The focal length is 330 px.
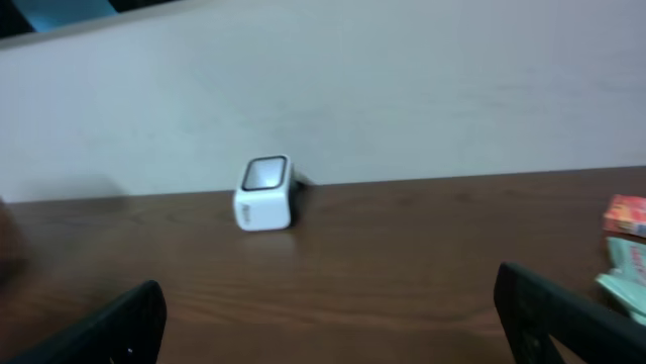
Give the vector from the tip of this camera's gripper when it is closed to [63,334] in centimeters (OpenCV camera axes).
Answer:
(-4.8, -0.6, -3.4)

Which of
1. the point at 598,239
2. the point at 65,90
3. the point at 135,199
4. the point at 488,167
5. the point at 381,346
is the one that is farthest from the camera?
the point at 135,199

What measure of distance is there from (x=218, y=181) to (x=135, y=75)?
25.2cm

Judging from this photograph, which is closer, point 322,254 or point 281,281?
point 281,281

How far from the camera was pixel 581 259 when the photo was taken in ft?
1.22

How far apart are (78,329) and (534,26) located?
0.61 m

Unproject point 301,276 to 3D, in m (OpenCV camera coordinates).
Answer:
(-0.024, 0.123, 0.420)

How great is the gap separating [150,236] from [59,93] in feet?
1.22

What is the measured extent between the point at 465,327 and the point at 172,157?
60.6 centimetres

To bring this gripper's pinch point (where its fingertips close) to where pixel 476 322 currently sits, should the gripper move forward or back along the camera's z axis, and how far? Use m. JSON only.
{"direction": "forward", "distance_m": 0.222}

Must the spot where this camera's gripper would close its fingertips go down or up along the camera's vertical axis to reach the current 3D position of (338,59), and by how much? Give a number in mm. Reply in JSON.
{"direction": "up", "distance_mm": 234}

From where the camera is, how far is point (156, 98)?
2.049 feet

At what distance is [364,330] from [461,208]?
275 mm

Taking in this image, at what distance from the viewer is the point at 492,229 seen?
1.475 ft

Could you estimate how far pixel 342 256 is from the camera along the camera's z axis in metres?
0.45

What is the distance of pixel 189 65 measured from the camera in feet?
1.92

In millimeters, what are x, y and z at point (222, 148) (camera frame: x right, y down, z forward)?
(-192, -64, 646)

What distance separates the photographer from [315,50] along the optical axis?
53.5cm

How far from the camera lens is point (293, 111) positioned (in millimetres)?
589

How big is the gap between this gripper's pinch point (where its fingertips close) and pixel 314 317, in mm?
282

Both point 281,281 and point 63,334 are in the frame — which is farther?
point 281,281

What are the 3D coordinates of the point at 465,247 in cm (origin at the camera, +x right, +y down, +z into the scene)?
(18.9, 8.6, 42.4)

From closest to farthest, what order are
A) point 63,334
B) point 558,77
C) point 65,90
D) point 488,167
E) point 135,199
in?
point 63,334 → point 558,77 → point 488,167 → point 65,90 → point 135,199

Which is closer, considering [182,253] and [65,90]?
[182,253]

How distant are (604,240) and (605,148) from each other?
0.760 feet

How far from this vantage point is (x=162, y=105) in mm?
629

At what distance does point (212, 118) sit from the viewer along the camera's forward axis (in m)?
0.62
